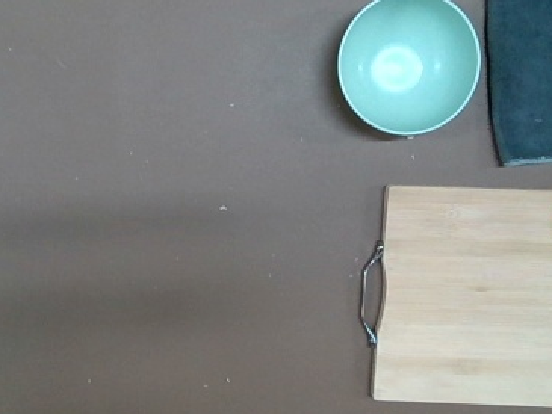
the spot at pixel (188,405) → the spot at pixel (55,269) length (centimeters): 21.1
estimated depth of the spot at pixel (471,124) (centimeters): 61.9
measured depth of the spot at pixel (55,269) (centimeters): 61.9
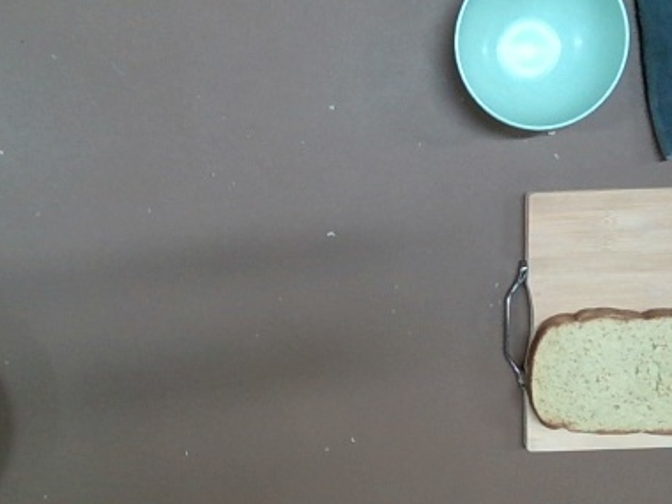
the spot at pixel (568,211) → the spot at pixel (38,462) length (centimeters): 53.8
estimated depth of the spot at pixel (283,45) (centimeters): 57.5
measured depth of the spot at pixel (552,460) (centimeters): 62.0
